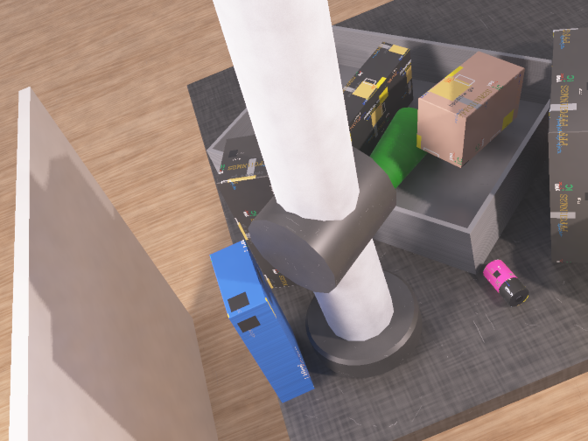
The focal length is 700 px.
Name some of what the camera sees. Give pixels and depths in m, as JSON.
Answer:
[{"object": "box", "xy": [377, 94], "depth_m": 0.930}, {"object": "battery", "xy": [506, 283], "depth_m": 0.754}]

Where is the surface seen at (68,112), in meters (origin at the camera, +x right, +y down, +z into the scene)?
(-0.781, -0.375, 2.445)

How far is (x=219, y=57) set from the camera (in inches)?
94.78

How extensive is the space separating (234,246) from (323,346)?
15.3cm

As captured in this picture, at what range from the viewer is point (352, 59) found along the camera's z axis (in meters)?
1.115

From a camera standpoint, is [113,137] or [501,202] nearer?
[501,202]

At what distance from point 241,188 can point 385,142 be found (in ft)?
0.793

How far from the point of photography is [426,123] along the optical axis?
33.76 inches

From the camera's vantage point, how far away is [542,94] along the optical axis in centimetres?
93.9

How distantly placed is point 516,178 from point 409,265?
0.534 feet

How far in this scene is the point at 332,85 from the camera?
1.656 feet

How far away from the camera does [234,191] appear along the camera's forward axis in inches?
29.41

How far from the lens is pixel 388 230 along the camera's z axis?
846 mm

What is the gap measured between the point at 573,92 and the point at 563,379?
0.292 meters

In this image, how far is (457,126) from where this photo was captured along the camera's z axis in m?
0.823

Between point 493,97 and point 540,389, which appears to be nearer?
point 540,389

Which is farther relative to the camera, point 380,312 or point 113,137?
point 113,137

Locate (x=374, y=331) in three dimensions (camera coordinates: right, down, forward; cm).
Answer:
(8.5, 11.7, 73.9)
